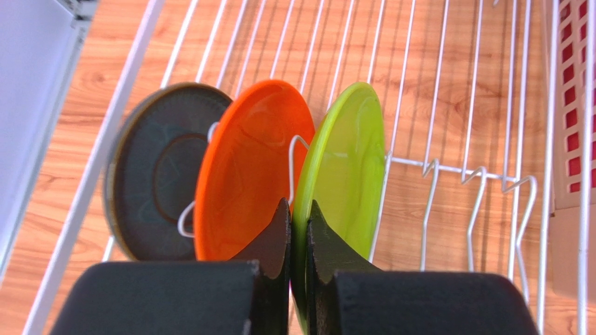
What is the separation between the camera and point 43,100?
1.279 ft

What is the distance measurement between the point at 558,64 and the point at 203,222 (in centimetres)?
33.0

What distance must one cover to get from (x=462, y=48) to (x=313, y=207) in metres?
0.273

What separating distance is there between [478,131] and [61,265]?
16.50 inches

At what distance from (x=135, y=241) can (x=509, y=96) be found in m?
0.332

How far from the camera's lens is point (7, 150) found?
35.6 cm

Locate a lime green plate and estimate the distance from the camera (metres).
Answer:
(350, 161), 0.197 metres

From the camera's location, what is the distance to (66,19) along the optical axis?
406 mm

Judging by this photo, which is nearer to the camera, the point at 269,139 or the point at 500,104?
the point at 269,139

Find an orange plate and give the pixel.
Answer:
(245, 168)

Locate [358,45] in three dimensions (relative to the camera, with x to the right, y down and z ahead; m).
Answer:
(0.059, -0.131, 0.316)

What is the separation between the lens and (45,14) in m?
0.390

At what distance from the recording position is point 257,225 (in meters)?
0.186

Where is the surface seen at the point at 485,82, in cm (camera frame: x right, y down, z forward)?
(17.8, -8.5, 29.1)

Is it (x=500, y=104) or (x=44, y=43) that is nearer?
(x=500, y=104)

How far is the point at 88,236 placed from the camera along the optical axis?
0.298 m

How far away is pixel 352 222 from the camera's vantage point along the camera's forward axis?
21.0cm

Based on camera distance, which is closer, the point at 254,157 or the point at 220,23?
the point at 254,157

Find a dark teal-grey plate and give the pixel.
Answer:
[151,174]

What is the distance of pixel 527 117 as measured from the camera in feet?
0.913
